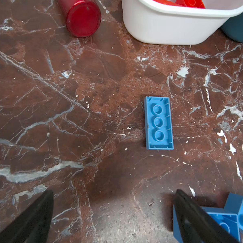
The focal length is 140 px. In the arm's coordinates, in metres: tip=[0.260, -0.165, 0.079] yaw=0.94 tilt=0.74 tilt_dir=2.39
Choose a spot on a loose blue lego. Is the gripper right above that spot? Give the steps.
Loose blue lego: pixel (158, 122)
Where the gripper would land: (105, 183)
Offset right in the picture ≈ 0.066 m
Offset up in the picture ≈ 0.068 m
Picture right, in the arm's axes = (cos(yaw), sin(yaw)) = (cos(0.94), sin(0.94)) = (0.590, 0.808)
Picture up, in the arm's axes = (-sin(yaw), cos(yaw)) = (-0.808, 0.590)
Move = offset right × picture right + offset up × picture up = 0.066 × (0.590, 0.808) + 0.068 × (-0.808, 0.590) = (-0.016, 0.093) m
New position = tip + move = (0.260, -0.165) + (-0.016, 0.093) = (0.244, -0.072) m
Length of the move = √((-0.016)² + 0.093²) = 0.094 m
Lined up (within 0.02 m)? 0.094 ≥ 0.02, so no
